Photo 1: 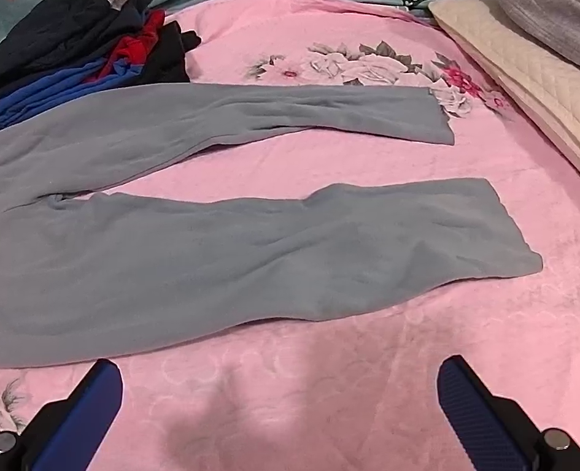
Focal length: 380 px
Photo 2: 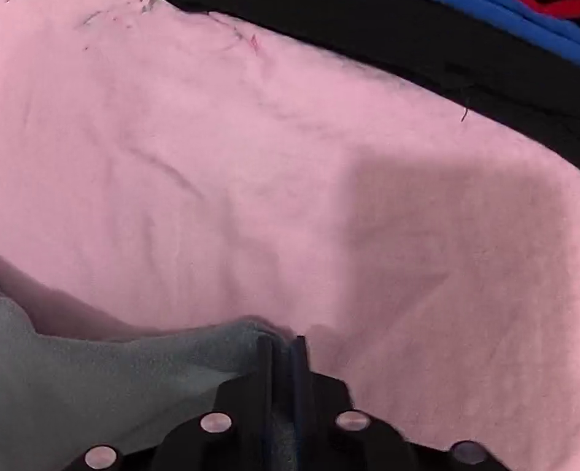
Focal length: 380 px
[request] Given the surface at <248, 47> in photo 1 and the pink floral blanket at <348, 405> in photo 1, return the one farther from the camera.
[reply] The surface at <248, 47> in photo 1.
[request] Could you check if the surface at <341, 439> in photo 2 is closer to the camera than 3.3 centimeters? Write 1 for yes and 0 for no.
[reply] 0
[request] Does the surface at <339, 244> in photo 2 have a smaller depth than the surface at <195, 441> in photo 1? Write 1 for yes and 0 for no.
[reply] 1
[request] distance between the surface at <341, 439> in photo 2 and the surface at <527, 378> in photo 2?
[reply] 9.9 centimeters.
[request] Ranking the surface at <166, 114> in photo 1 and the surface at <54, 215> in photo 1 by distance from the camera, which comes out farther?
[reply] The surface at <166, 114> in photo 1.
